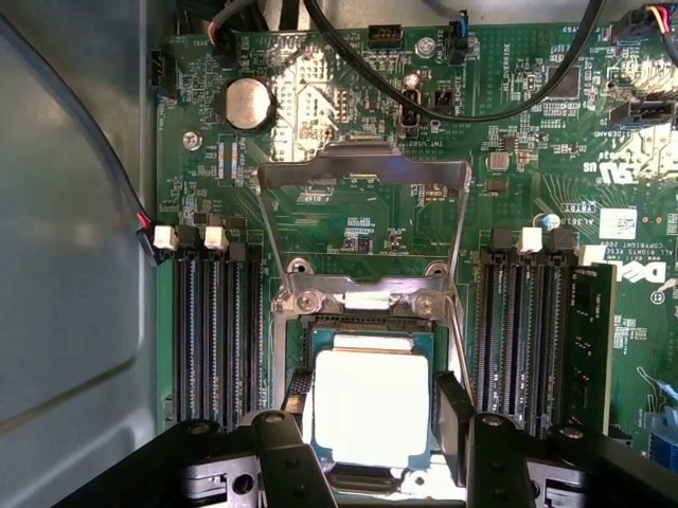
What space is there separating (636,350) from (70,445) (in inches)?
8.08

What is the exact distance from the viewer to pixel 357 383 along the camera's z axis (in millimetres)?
147

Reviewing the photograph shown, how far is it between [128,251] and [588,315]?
0.17m

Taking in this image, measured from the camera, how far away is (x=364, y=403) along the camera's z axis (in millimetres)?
145

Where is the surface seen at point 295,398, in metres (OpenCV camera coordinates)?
(-0.013, 0.042, 0.126)

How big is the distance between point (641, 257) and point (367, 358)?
11.1 cm

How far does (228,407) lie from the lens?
0.17 meters

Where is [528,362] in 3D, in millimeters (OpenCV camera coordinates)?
(73, 40, 161)

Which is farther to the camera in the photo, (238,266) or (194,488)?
(238,266)

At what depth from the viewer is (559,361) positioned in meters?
0.16

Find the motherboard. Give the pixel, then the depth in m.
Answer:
(505, 103), 0.159 m

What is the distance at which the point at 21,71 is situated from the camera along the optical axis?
0.11m

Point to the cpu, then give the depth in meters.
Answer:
(370, 407), 0.145 meters

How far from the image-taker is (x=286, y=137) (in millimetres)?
169

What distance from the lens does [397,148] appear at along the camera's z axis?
165 mm

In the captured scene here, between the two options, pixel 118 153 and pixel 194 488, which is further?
pixel 118 153

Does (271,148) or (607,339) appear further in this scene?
(271,148)

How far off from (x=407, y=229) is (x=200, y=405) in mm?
114

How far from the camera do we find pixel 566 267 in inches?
5.98
